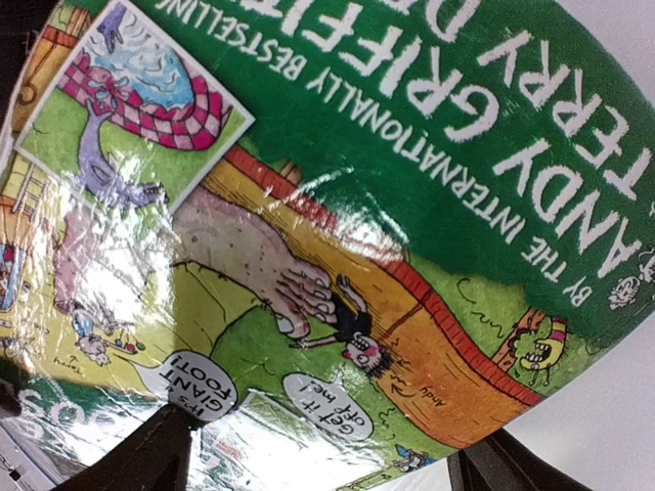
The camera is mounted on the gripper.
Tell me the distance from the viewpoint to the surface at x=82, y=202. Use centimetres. That's 6.2 centimetres.
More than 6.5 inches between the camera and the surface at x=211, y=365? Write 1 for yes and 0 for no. 0
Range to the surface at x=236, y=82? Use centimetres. It's 5.0 centimetres away.
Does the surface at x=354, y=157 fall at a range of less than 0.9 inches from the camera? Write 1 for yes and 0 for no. 0
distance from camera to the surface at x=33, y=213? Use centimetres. Close to 6.5 centimetres.
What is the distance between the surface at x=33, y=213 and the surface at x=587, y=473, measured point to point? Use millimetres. That's roughly 191 millimetres.
